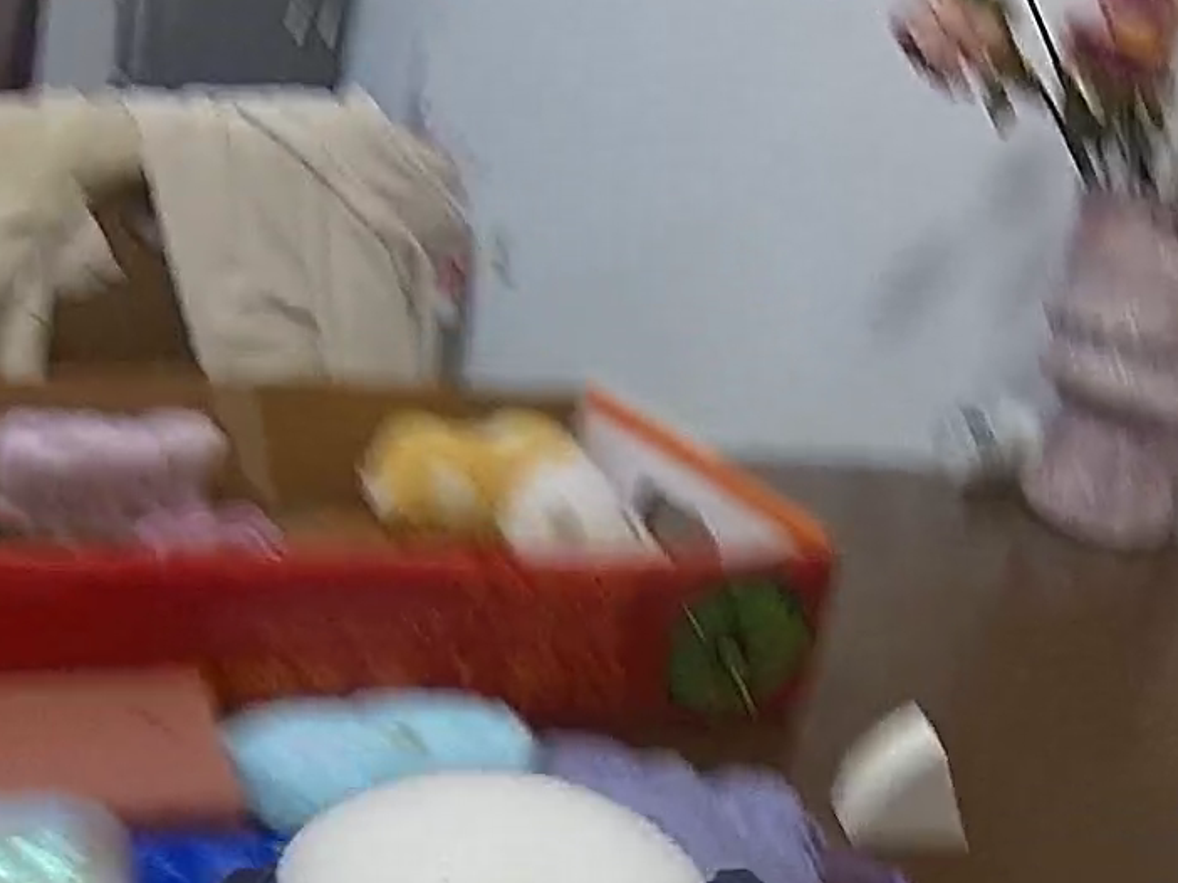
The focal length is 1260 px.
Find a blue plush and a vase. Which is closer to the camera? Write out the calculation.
Blue plush: at (304, 756), depth ~ 33.5 cm
Vase: at (1153, 286), depth ~ 71.9 cm
Depths: 33.5 < 71.9
Closer: blue plush
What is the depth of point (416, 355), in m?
1.235
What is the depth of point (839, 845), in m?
0.390
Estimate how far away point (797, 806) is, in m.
0.392
